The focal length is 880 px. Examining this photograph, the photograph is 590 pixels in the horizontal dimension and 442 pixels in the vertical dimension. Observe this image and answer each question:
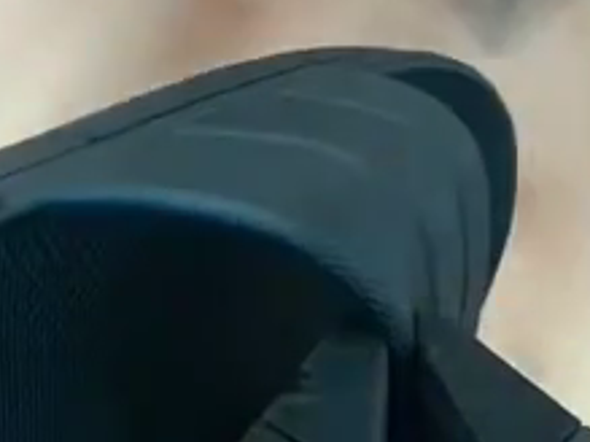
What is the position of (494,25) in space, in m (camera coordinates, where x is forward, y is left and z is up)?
(0.357, -0.083, 0.081)

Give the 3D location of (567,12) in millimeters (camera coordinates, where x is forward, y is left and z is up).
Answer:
(374, -119, 91)

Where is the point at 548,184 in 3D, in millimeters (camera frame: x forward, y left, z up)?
(347, -102, 15)

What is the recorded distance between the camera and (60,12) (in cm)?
29.0

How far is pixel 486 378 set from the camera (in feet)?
0.277

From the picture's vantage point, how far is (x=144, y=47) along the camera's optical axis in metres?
0.298

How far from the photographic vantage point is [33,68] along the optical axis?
0.282 meters

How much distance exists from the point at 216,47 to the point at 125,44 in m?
0.032

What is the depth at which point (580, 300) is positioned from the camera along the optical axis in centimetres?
33.9

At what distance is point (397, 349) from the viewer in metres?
0.094

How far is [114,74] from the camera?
29.1 cm

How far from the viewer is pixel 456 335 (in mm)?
97

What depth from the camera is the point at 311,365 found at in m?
0.087
